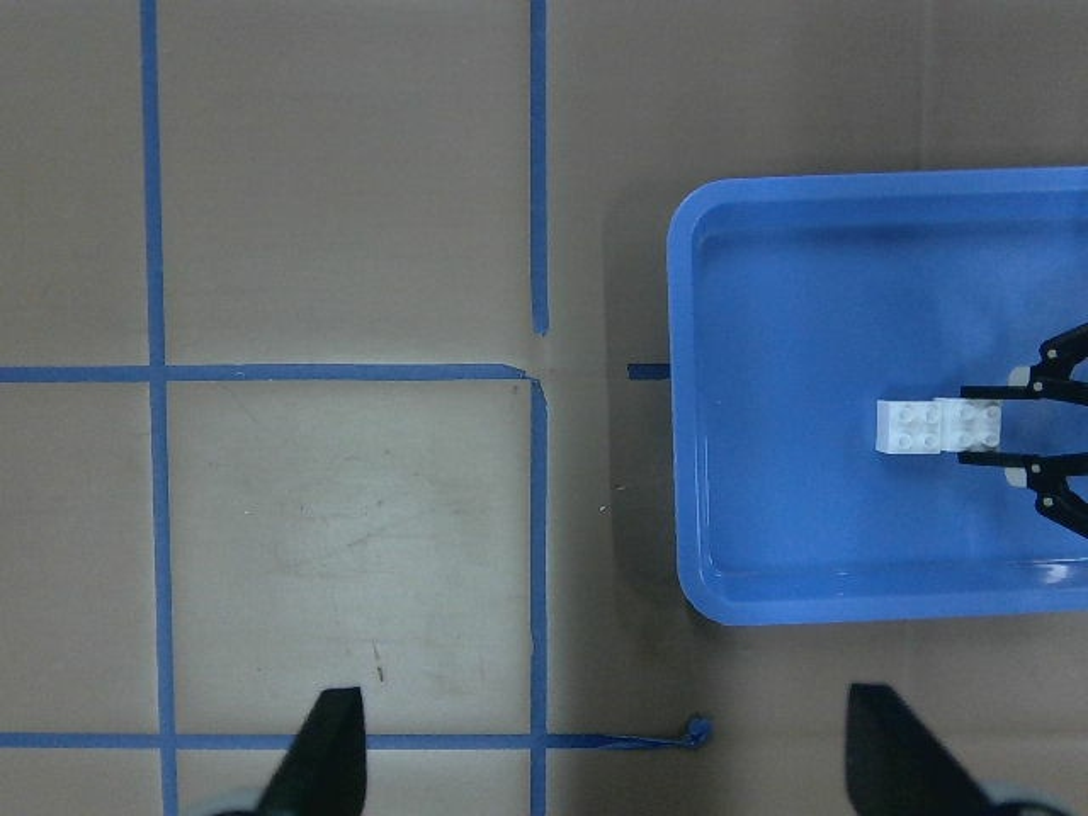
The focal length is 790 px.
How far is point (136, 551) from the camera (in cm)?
50.8
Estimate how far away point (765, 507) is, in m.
0.504
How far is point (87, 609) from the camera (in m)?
0.510
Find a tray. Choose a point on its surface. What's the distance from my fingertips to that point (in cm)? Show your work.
Where the fingertips would meet: pixel (609, 694), depth ≈ 16.0 cm
Tray: pixel (828, 296), depth ≈ 49.6 cm
Ahead = object depth - fingertip depth = 49.6 - 16.0 = 33.6 cm
Right of the fingertips ≈ 16.4 cm
Down from the fingertips ≈ -13.0 cm
Straight-line distance = √(ahead² + right² + down²) = √(33.6² + 16.4² + (-13.0)²) = 39.6 cm
